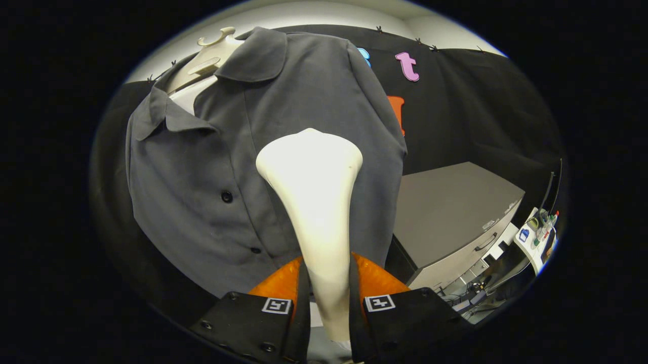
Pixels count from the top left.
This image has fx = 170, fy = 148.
What's the camera's distance to the spot at 206,128?
A: 20.0 centimeters B: 12.6 centimeters
Answer:
B: 12.6 centimeters
Please compare the dark grey button-up shirt seen at 202,167 and the grey cabinet seen at 450,212 and say which is nearer to the camera.
A: the dark grey button-up shirt B: the grey cabinet
Answer:
A: the dark grey button-up shirt
Which is closer: the spot at 407,123, the white garment steamer seen at 317,201?
A: the spot at 407,123 B: the white garment steamer seen at 317,201
Answer:
B: the white garment steamer seen at 317,201
Estimate the true distance between the grey cabinet seen at 450,212 and the dark grey button-up shirt seen at 202,167.
A: 22.8 centimeters B: 44.1 centimeters C: 85.3 centimeters D: 11.8 centimeters
Answer:
B: 44.1 centimeters
